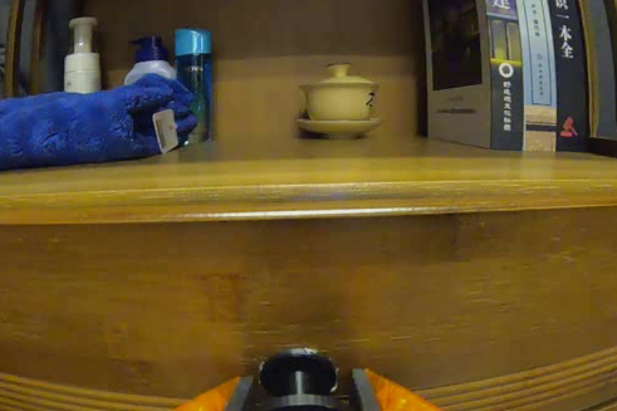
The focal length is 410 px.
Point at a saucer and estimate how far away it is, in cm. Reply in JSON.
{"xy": [339, 130], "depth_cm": 41.1}
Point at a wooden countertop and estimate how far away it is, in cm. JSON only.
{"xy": [289, 184], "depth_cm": 15.0}
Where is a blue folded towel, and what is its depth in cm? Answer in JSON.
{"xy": [69, 125], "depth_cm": 23.7}
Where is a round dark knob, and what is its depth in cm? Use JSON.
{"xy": [298, 410], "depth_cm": 11.3}
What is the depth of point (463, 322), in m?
0.152
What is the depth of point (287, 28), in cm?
46.4
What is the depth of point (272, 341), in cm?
14.9
